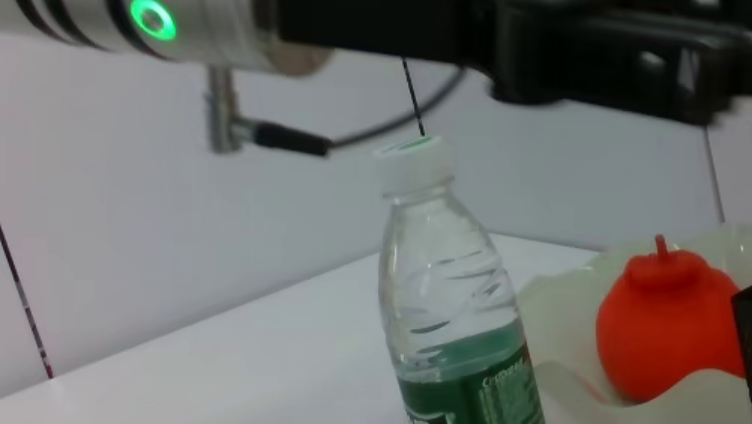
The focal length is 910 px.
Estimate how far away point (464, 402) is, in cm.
37.6
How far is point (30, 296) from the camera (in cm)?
79.4
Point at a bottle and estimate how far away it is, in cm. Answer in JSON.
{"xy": [446, 295], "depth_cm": 37.5}
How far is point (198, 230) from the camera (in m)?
0.86
